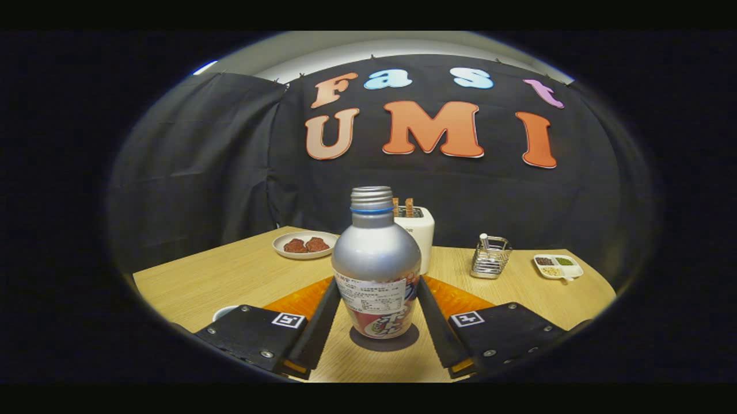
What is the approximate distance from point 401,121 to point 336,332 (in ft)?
2.421

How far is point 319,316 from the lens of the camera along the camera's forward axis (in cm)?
8.6

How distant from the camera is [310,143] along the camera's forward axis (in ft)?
2.576

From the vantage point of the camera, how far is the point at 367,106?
2.137 feet

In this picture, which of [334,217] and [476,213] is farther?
[334,217]

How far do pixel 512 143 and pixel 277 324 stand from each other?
0.767 meters

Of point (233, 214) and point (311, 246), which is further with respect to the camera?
point (233, 214)

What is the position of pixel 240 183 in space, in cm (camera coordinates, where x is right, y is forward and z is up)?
(-63.6, 72.1, 16.9)

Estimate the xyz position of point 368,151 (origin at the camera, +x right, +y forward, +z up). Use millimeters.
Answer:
(-24, 703, 285)

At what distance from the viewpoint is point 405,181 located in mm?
684

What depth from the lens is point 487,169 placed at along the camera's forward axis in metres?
0.557

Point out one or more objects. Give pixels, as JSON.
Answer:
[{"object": "pale wooden worktop", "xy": [218, 278]}]

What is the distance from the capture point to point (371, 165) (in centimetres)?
71.6

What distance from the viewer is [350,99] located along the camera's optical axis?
66.5cm

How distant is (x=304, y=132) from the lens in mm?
806

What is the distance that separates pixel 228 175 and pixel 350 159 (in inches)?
23.04

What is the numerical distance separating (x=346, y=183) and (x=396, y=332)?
0.710 m

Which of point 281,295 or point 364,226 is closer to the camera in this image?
point 364,226
